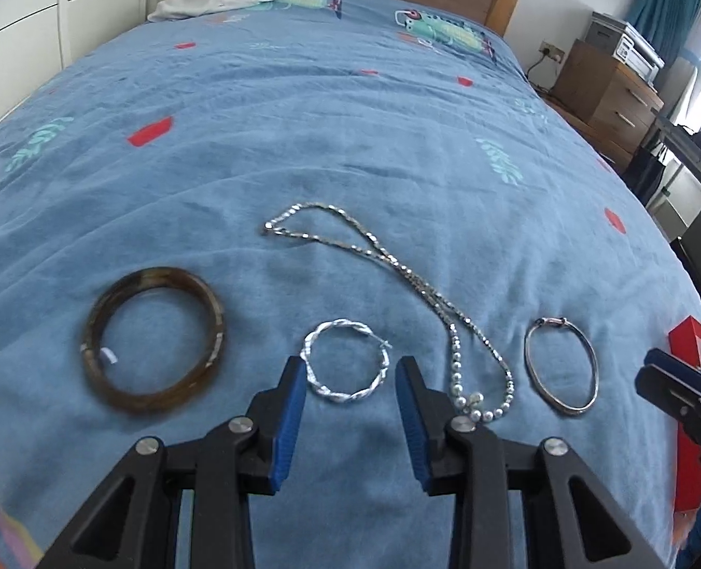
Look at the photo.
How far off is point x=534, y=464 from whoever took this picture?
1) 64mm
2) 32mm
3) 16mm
1
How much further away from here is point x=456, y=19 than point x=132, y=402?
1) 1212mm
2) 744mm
2
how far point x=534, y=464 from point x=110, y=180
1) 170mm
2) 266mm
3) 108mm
2
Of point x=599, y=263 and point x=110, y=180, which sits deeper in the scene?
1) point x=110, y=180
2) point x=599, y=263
2
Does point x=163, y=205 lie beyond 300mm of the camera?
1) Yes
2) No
2
